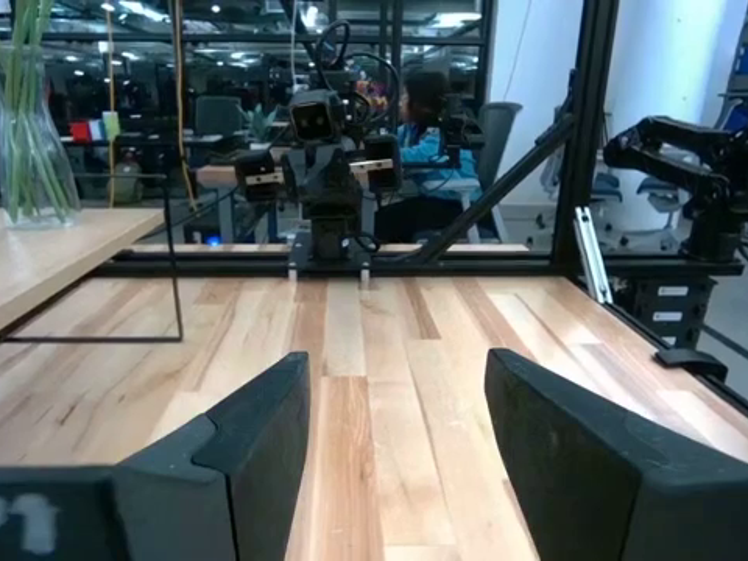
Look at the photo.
(1) Would you say the vase at <39, 200> is left or right of the gripper?
(A) right
(B) left
Solution: B
(2) What is the remaining forward travel for the fingers to reach the vase at <39, 200>?
(A) 330 mm
(B) 163 mm
Solution: A
